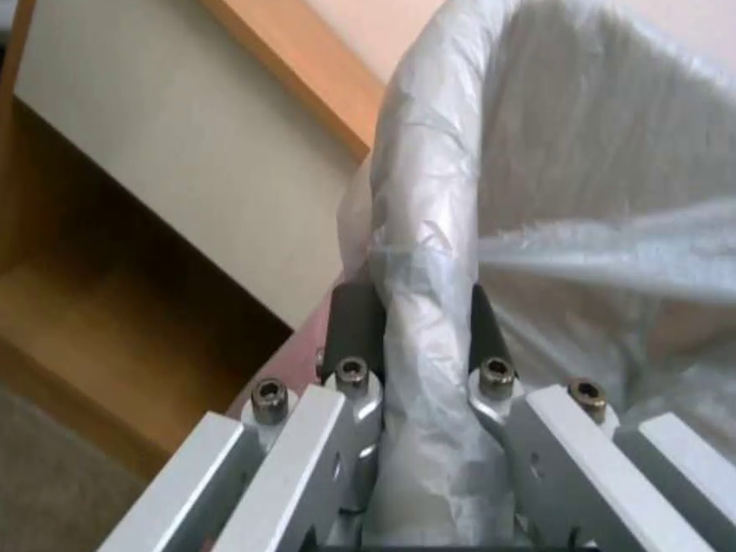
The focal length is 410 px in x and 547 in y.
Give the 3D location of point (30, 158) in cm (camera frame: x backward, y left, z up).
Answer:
(-40.0, 33.3, 8.7)

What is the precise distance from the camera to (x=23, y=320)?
0.470 meters

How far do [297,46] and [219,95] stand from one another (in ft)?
0.289

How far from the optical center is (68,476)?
1.540 feet

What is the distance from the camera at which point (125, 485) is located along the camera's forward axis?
50.3 cm

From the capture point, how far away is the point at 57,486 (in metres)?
0.458

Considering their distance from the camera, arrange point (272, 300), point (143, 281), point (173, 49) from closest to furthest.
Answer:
point (173, 49)
point (272, 300)
point (143, 281)

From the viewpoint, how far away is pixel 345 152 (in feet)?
1.096

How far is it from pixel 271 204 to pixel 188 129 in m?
0.081

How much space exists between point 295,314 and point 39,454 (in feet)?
1.094

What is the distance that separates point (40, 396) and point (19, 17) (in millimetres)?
325

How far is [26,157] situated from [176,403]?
0.882 ft

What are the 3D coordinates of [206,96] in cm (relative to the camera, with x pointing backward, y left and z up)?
(-32.6, 12.9, 10.7)

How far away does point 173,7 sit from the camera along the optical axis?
0.993ft

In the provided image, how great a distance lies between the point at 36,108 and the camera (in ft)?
1.127

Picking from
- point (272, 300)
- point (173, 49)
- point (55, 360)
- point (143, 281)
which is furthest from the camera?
point (143, 281)

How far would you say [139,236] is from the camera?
2.140ft

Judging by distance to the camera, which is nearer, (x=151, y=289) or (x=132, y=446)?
(x=132, y=446)

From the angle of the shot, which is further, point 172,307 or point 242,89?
point 172,307

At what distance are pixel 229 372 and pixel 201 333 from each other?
6.3 cm

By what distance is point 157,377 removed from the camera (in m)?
0.543

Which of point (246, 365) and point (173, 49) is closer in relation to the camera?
point (173, 49)

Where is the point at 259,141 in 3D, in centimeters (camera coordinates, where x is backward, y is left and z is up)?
(-33.6, 8.9, 8.2)
